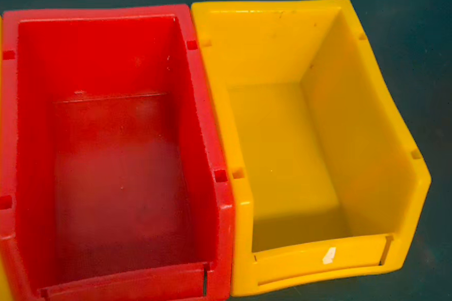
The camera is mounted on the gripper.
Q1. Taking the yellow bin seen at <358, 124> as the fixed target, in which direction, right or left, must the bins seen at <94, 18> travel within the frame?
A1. right

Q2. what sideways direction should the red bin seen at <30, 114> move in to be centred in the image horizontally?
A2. right

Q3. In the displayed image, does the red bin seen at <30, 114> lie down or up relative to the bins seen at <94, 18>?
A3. down

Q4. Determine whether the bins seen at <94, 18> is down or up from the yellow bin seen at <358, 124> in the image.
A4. up

